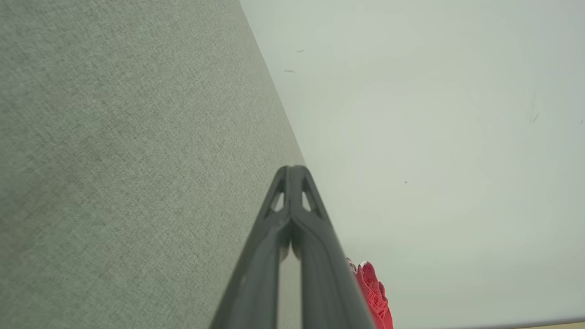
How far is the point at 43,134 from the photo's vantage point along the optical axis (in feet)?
0.426

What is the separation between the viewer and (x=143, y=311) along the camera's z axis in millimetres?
163

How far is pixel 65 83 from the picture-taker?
0.144 meters

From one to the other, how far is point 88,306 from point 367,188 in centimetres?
68.6

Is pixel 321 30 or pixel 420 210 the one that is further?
pixel 420 210

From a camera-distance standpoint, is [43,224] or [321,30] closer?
[43,224]

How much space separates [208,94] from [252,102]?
0.103m

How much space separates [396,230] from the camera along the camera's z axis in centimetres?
83.6

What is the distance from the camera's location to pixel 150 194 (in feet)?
0.608

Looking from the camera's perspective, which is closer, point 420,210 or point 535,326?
point 420,210

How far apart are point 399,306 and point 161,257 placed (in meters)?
1.111

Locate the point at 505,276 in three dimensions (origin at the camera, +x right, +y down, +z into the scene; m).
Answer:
(0.708, 0.372, 0.920)

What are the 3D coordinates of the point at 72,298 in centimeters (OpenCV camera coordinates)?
(-10.5, 6.4, 13.0)

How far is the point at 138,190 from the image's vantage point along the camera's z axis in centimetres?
17.7

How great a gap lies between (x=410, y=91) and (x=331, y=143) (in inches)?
8.09

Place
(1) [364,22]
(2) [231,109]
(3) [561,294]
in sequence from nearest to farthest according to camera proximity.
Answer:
(2) [231,109] < (1) [364,22] < (3) [561,294]

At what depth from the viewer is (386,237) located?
855 millimetres

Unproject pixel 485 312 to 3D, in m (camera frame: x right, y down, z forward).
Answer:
(0.734, 0.564, 1.051)

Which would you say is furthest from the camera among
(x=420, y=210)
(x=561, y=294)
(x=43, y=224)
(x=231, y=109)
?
(x=561, y=294)

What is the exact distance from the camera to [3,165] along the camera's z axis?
113 millimetres

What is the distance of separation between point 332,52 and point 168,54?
402 mm

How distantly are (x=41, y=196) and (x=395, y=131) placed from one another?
25.41 inches

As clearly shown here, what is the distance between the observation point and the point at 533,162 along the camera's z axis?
2.213 feet
